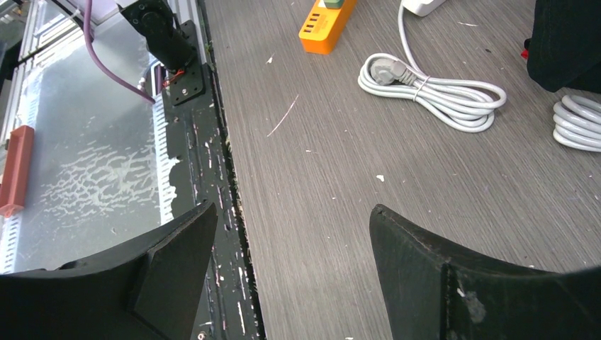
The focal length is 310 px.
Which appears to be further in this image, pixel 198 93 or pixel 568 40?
pixel 198 93

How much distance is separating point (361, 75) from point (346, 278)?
0.263 metres

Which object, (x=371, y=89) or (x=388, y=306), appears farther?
(x=371, y=89)

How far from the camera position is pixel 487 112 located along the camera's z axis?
0.334 meters

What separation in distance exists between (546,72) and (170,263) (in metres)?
0.288

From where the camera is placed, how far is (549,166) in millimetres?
314

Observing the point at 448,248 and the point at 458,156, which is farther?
the point at 458,156

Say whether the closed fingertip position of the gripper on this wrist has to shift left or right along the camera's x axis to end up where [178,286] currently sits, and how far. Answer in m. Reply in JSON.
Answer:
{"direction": "left", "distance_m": 0.038}

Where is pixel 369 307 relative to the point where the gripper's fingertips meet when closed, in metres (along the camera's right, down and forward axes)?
(0.082, 0.126, 0.181)

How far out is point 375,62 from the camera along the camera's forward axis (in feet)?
1.289

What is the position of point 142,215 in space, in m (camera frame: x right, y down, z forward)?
(-0.248, 0.067, 0.489)

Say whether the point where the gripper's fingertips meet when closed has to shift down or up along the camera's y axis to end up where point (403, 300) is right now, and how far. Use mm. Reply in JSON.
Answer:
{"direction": "down", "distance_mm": 25}

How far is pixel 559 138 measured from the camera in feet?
1.013

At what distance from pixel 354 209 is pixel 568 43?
24.2 centimetres

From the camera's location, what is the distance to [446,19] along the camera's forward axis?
0.418 metres

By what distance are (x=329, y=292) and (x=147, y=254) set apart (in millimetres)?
300

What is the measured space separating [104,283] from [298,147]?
375mm

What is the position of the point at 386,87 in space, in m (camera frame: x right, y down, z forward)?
(0.116, -0.111, 0.394)

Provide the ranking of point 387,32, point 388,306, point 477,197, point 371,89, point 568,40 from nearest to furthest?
point 388,306
point 568,40
point 477,197
point 371,89
point 387,32

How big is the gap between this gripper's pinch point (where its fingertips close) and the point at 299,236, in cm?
24.5

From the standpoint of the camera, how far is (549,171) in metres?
0.313

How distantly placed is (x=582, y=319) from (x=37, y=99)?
0.997 m

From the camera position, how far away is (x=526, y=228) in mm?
303

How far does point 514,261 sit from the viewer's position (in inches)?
11.72

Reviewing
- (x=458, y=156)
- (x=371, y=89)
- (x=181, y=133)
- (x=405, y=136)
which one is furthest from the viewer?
(x=181, y=133)

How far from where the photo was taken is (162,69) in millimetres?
605

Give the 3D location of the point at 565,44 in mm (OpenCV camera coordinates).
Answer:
(188, -91, 212)
